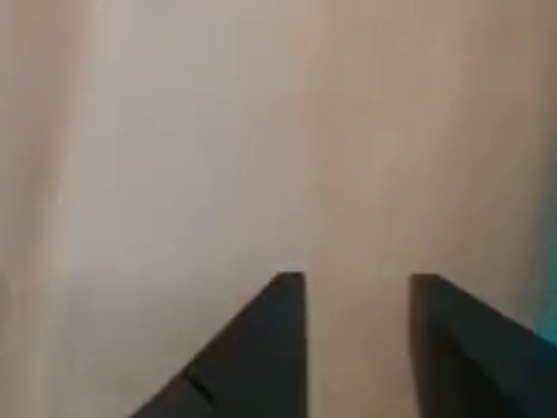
**Could you tell me how far apart the spot at <140, 1> and the spot at <376, 204> really are?**
0.054 m.

**distance camera the spot at <5, 338>**
0.122 m.

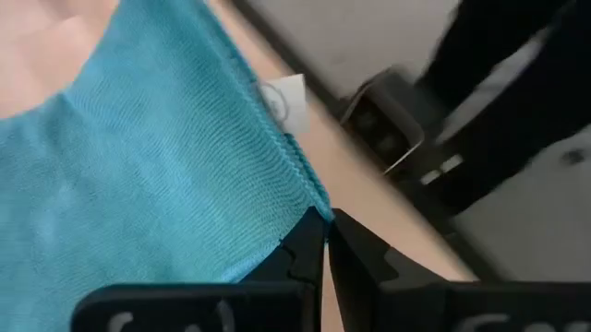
**Could you tell me how far apart the spot at <344, 246> and the spot at <66, 59> really are?**
0.220 m.

**distance camera the spot at <365, 213>**
0.183 m.

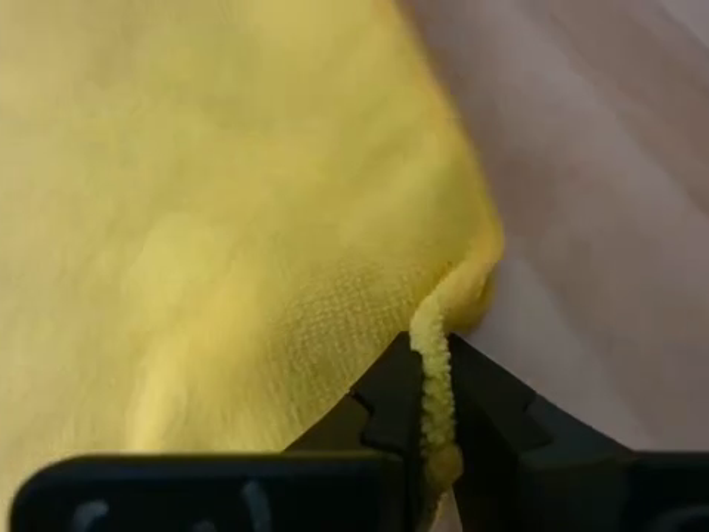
**Could you tell me how far apart the spot at <272, 433> and the spot at <421, 350> really are?**
0.037 m.

**distance camera the spot at <618, 247>**
0.108 m.

